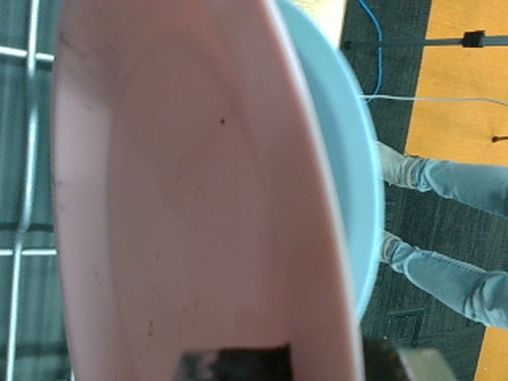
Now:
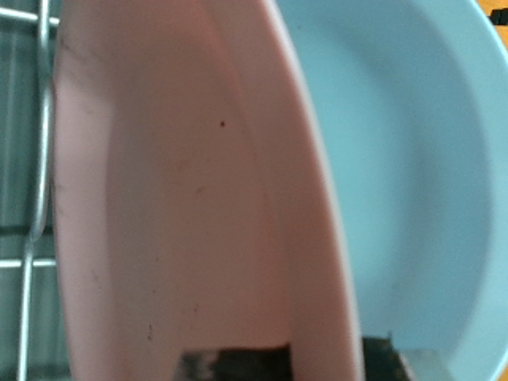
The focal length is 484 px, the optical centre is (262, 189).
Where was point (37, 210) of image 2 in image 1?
[25, 207]
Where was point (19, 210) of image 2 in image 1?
[11, 209]
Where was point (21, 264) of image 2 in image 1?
[12, 253]
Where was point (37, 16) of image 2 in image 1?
[26, 52]
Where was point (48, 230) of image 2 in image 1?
[35, 227]
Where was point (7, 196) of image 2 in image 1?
[0, 197]
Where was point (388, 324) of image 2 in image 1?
hidden
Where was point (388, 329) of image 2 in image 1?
hidden
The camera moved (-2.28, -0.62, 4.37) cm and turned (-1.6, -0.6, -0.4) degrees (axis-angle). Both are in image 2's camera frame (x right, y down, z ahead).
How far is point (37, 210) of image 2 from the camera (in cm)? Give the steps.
In image 1: (25, 207)
Lens distortion: small
With the camera's turn undone = (25, 207) rotated by (1.6, 0.6, 0.4) degrees = (31, 192)
Parallax in y = 192 - 210 = -18 px
Pixels from centre = 192 - 189 = 3 px
Depth = (focal length · move down - pixels from centre · move ahead) / parallax = (484 · (-0.62) - 3 · 4.37) / (-18) = (-300.08 - 13.11) / (-18) = -313.19 / (-18) = 17.4 cm
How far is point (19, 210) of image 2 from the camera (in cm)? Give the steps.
In image 1: (11, 209)
Lens distortion: small
With the camera's turn undone = (11, 209) rotated by (1.6, 0.6, 0.4) degrees = (17, 194)
Parallax in y = 194 - 210 = -16 px
Pixels from centre = 194 - 189 = 5 px
Depth = (focal length · move down - pixels from centre · move ahead) / parallax = (484 · (-0.62) - 5 · 4.37) / (-16) = (-300.08 - 21.85) / (-16) = -321.93 / (-16) = 20.1 cm
